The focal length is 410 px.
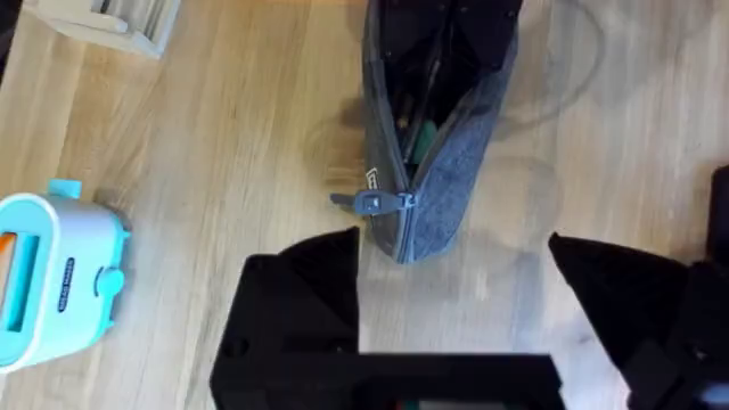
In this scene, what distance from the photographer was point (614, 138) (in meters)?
0.369

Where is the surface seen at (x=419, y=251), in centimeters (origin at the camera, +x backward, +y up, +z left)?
(-33.0, -3.3, -4.7)

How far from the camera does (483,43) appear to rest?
29.0cm

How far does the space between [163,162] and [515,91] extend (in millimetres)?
345

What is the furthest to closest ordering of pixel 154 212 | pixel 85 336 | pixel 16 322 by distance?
pixel 154 212 → pixel 85 336 → pixel 16 322

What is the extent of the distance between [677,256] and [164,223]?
464 mm

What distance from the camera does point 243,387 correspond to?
0.096 m

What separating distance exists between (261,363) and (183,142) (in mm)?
359

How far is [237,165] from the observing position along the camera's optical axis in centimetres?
40.2

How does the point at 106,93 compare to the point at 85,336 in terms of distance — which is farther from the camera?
the point at 106,93

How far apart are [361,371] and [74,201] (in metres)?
0.354

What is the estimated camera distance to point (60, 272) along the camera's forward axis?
31.9 cm

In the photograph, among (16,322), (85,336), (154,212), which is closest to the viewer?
(16,322)

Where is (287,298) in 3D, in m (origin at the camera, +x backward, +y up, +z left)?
(-0.126, -0.027, 0.022)

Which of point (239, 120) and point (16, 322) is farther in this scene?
point (239, 120)

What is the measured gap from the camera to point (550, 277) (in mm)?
361

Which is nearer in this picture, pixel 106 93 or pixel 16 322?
pixel 16 322

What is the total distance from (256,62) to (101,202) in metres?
0.208

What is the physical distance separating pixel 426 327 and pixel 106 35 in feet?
1.327

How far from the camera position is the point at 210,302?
0.390 metres

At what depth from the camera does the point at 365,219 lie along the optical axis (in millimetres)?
383

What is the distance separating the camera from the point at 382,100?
29.4 centimetres

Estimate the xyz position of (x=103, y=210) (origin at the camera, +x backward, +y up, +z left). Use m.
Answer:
(-0.377, -0.001, 0.235)
